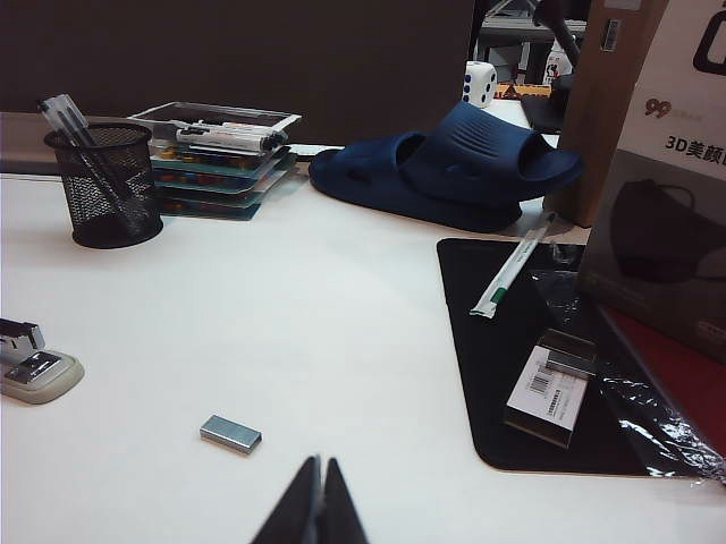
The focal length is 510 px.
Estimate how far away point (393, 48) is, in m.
0.678
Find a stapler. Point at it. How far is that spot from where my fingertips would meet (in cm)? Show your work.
Where the fingertips would meet: at (321, 470), depth ≈ 9.6 cm
Stapler: at (36, 374), depth ≈ 32.1 cm
Forward = object depth - fingertip depth = 32.1 - 9.6 = 22.5 cm
Right of the fingertips ≈ -19.7 cm
Down from the fingertips ≈ 2.8 cm
Total distance = sqrt(forward^2 + right^2 + down^2) = sqrt(22.5^2 + (-19.7)^2 + 2.8^2) = 30.0 cm
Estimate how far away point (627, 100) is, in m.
0.509
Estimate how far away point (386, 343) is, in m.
0.378
